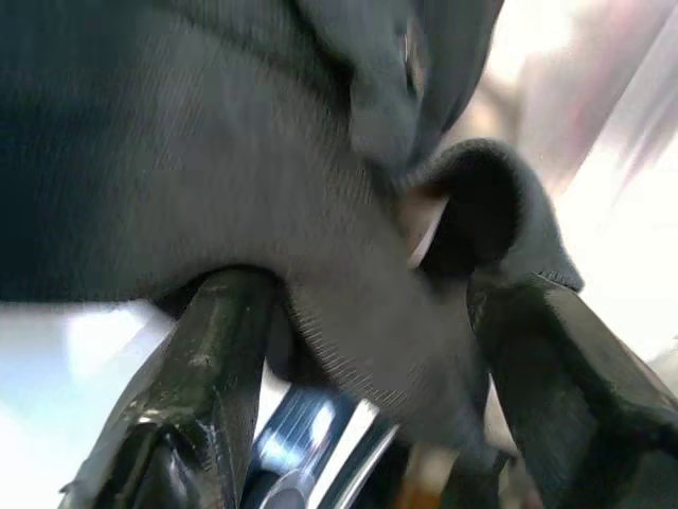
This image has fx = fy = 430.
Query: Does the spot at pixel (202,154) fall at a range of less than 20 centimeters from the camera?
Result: Yes.
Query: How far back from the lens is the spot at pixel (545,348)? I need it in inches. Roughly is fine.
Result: About 3 inches.
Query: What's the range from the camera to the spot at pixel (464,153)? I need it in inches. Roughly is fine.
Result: About 3 inches.
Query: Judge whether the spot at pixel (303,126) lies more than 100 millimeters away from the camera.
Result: No.
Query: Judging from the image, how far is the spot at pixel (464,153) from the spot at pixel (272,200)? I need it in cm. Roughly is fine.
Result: About 4 centimeters.
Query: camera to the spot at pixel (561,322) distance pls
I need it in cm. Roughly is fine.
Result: About 7 centimeters.
